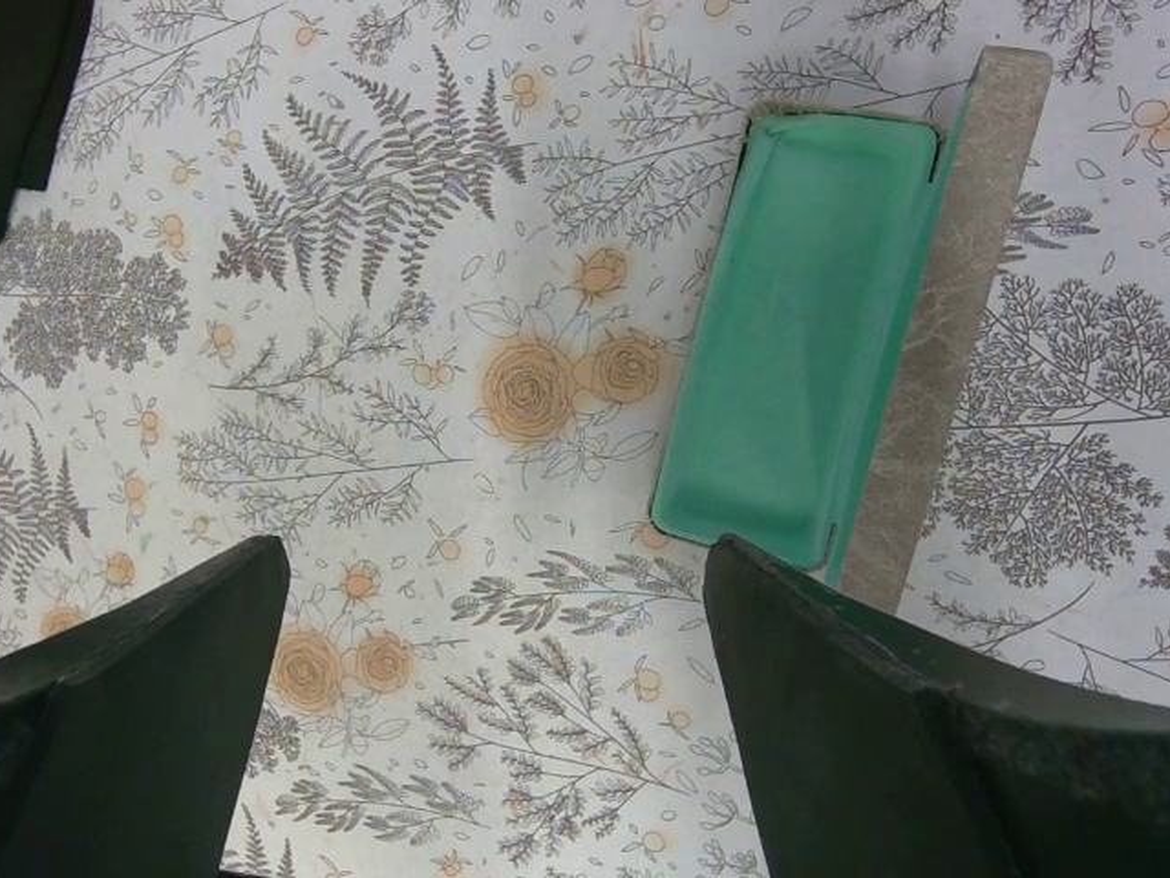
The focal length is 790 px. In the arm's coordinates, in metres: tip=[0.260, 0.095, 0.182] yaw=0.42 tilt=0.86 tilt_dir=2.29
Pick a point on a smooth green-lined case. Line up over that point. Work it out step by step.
Smooth green-lined case: pixel (840, 183)
Going straight down, the gripper lands at: (641, 463)
Offset right in the image ≈ 0.070 m
Offset up in the image ≈ 0.101 m
Image right, in the arm's axes = (cos(yaw), sin(yaw)) = (cos(0.42), sin(0.42)) = (0.913, 0.408)
Image up, in the arm's axes = (-sin(yaw), cos(yaw)) = (-0.408, 0.913)
Move = offset right × image right + offset up × image up = 0.070 × (0.913, 0.408) + 0.101 × (-0.408, 0.913) = (0.023, 0.121) m
Target = tip + move = (0.260, 0.095) + (0.023, 0.121) = (0.283, 0.216) m
Length of the move = √(0.023² + 0.121²) = 0.123 m
Lined up before the move (within 0.02 m)? 0.123 ≥ 0.02, so no
